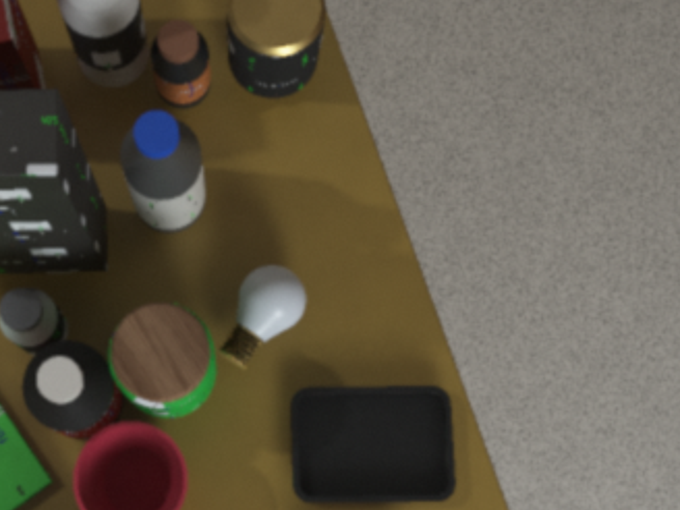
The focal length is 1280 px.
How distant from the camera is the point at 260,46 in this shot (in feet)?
3.093

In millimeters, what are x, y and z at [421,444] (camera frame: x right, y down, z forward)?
(62, 145, 1001)

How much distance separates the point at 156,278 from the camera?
1.012 metres

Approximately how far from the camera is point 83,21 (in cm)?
90.3

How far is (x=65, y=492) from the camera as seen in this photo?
0.974 meters

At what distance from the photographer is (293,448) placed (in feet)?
3.218

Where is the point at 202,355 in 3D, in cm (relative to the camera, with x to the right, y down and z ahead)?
(-9.5, 6.9, 88.4)

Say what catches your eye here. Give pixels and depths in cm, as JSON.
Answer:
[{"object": "bottle", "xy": [71, 390], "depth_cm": 84.9}, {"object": "cup", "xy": [129, 479], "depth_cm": 97.6}, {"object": "bulb", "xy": [264, 312], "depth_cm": 96.7}]

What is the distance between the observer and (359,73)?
79.71 inches

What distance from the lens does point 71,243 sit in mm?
902

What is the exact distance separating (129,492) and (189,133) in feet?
0.931

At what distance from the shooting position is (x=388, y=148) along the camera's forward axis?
2.004m
